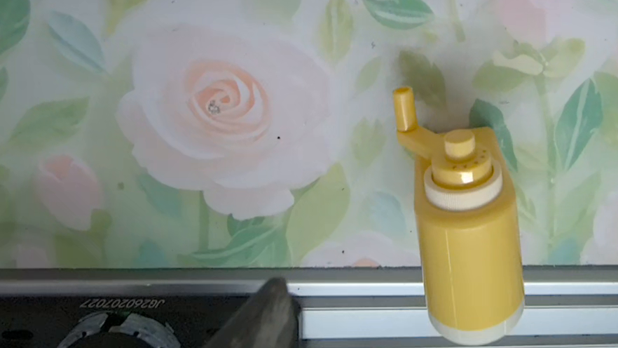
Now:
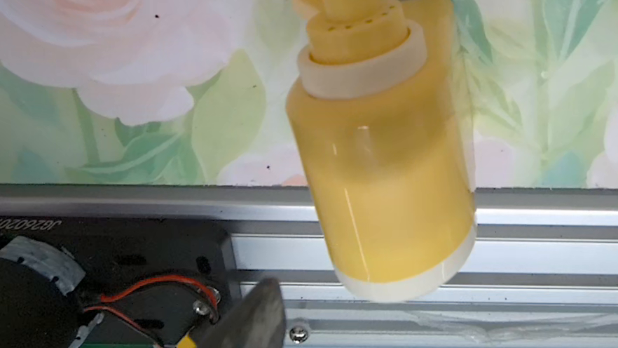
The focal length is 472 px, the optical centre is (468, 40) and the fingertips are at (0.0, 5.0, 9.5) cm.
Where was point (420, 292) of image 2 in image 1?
[482, 342]
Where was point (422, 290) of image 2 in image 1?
[488, 339]
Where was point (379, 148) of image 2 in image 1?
[475, 242]
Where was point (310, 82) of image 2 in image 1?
[436, 198]
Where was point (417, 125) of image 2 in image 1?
[499, 227]
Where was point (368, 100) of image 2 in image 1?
[473, 211]
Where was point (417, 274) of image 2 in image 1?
[490, 327]
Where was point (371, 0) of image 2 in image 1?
[477, 146]
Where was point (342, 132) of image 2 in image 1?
[453, 232]
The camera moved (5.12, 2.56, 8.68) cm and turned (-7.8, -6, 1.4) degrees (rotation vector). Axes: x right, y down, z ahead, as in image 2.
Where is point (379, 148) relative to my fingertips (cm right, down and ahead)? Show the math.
Same point in image 1: (475, 242)
Lens distortion: small
Corrected for the turn = (475, 242) rotated by (7.8, 6, -1.4) degrees = (527, 170)
Disparity in x = 527 - 379 = 148 px
Pixels from centre = 527 - 468 = 59 px
Depth = (focal length · move right - pixels from centre · move ahead) / disparity = (472 · 5.12 - 59 · 8.68) / 148 = (2416.64 - 512.12) / 148 = 1904.52 / 148 = 12.9 cm
Right of the camera ≈ -2.4 cm
Down from the camera ≈ 2.8 cm
From the fingertips = (right, down, depth) - fingertips = (-2.4, 2.8, 12.9) - (0.0, 5.0, 9.5) = (-2.4, -2.2, 3.4) cm
Between the fingers? no
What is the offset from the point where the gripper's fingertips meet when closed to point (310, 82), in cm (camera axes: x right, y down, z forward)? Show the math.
Same point in image 1: (436, 198)
Lens distortion: small
Corrected for the turn = (436, 198) rotated by (7.8, 6, -1.4) degrees = (489, 129)
Disparity in x = 489 - 310 = 179 px
Pixels from centre = 489 - 468 = 21 px
Depth = (focal length · move right - pixels from centre · move ahead) / disparity = (472 · 5.12 - 21 · 8.68) / 179 = (2416.64 - 182.28) / 179 = 2234.36 / 179 = 12.5 cm
Right of the camera = (x - centre x) · depth / focal length = (310 - 468) · 12.5 / 472 = -4.2 cm
Down from the camera = (y - centre y) · depth / focal length = (82 - 40) · 12.5 / 472 = 1.1 cm
From the fingertips = (right, down, depth) - fingertips = (-4.2, 1.1, 12.5) - (0.0, 5.0, 9.5) = (-4.2, -3.9, 3.0) cm
Between the fingers? no
